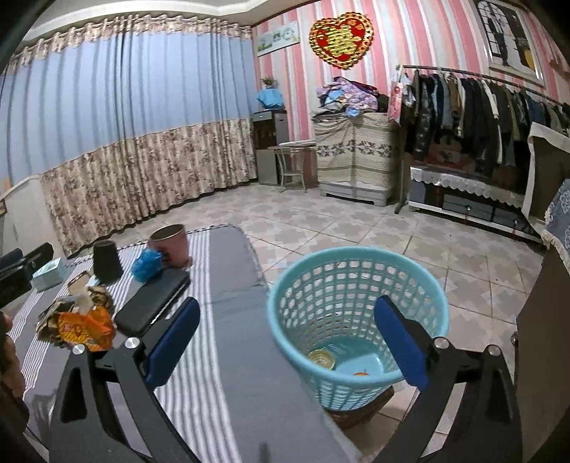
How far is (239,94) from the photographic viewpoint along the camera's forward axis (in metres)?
2.556

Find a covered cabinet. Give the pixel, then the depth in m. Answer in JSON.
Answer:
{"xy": [352, 156], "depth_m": 1.870}

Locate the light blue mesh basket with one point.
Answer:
(352,321)

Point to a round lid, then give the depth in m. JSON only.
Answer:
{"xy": [322, 358], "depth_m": 0.402}

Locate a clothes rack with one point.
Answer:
(481, 107)

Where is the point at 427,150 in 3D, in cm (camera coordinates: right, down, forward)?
(110.3, -64.7, 136.6)

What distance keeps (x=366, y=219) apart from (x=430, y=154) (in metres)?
1.023

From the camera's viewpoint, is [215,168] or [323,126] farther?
[215,168]

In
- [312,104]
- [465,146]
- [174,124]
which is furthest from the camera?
[312,104]

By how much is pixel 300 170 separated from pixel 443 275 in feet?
6.709

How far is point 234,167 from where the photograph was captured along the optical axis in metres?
2.846

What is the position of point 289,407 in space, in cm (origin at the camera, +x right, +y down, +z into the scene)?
(0.3, 16.1, 15.7)

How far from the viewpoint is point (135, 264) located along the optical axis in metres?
0.322

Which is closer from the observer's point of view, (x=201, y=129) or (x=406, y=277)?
(x=406, y=277)

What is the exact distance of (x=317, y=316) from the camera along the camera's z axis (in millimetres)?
399

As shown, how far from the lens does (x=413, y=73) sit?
4.108ft

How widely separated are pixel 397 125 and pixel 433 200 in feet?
2.411

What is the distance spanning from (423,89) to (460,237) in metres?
1.191

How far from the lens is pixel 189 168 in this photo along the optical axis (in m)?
2.421

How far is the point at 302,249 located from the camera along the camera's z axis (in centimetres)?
136.0

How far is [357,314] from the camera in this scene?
0.411 metres
